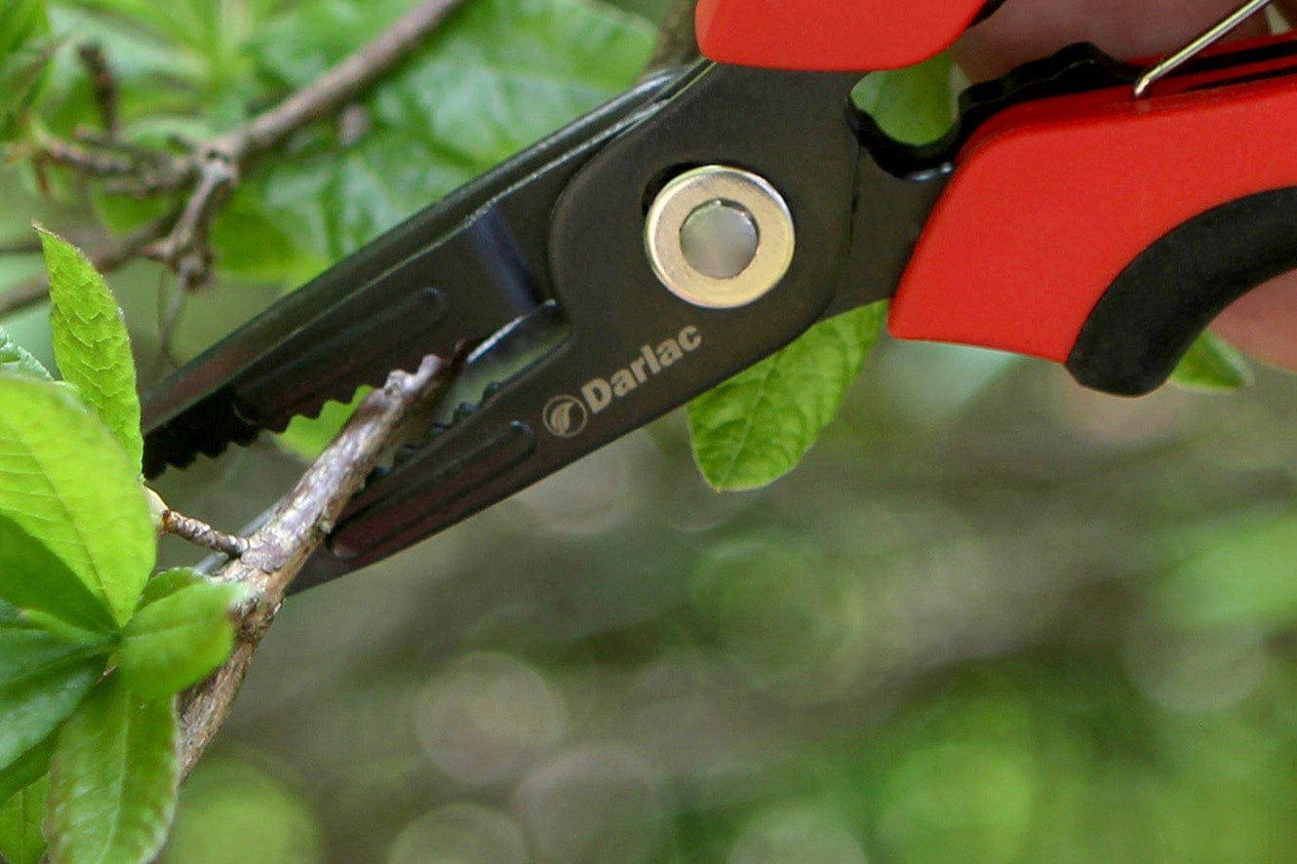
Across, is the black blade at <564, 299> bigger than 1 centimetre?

Yes.

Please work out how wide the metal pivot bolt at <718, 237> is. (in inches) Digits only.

0.5

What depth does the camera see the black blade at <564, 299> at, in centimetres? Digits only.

23.6

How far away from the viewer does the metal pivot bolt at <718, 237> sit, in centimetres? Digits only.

23.6

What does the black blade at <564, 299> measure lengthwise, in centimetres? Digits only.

6.8

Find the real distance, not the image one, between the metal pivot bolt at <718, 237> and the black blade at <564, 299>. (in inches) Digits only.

0.5

